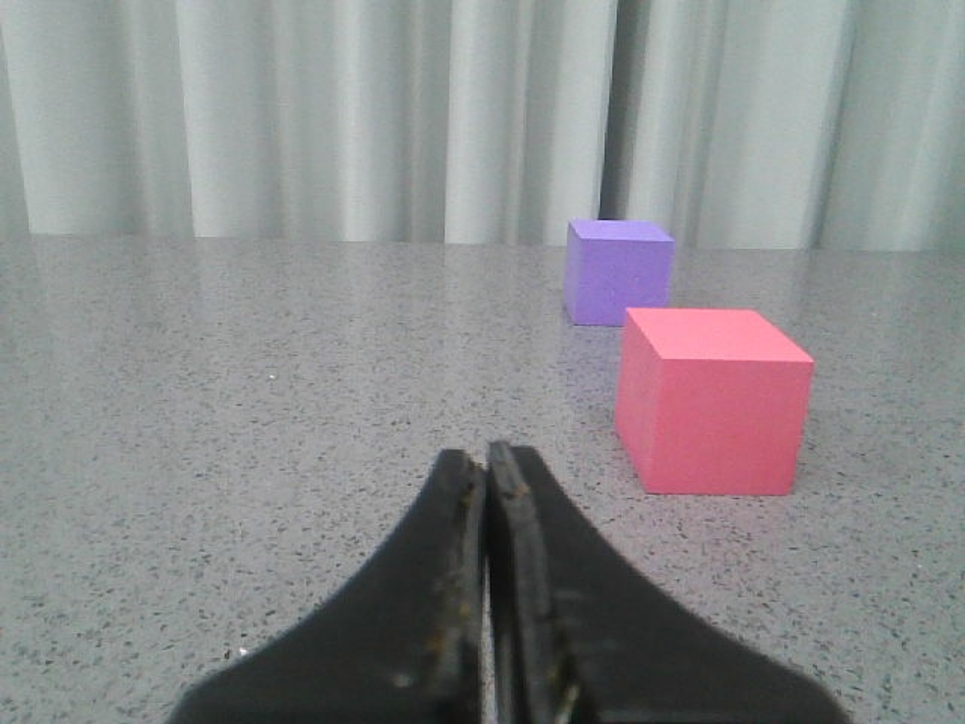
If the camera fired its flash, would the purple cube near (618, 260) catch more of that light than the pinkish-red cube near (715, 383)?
no
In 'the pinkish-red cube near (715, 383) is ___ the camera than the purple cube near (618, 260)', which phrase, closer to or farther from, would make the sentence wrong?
farther from
